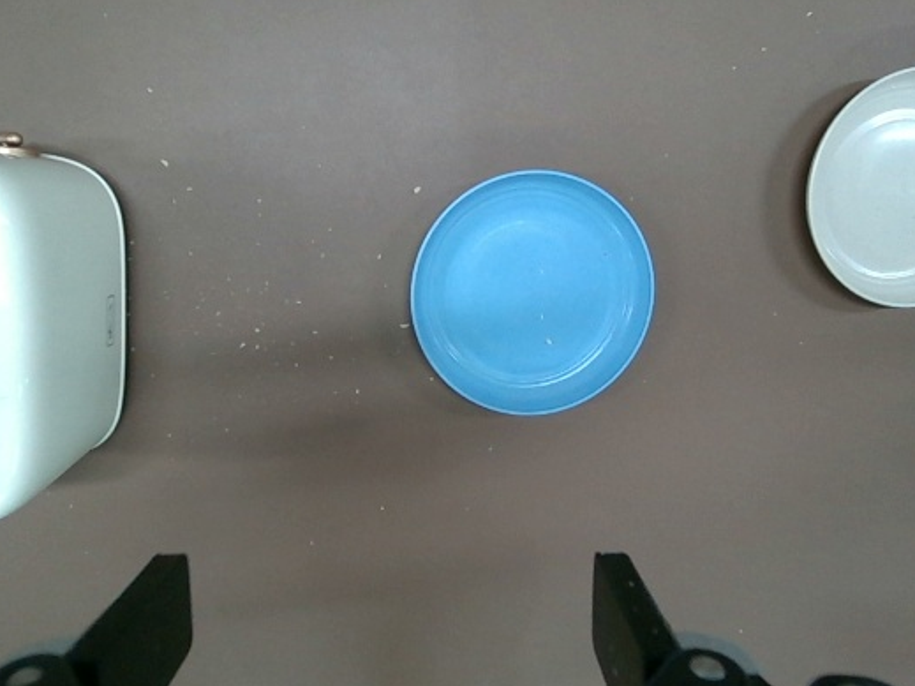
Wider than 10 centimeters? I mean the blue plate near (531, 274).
Yes
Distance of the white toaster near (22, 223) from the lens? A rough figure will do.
The depth is 38 centimeters.
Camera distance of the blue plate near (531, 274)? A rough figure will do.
Roughly 56 centimeters.
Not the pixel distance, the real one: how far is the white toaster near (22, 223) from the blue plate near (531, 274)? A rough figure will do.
Around 36 centimeters.
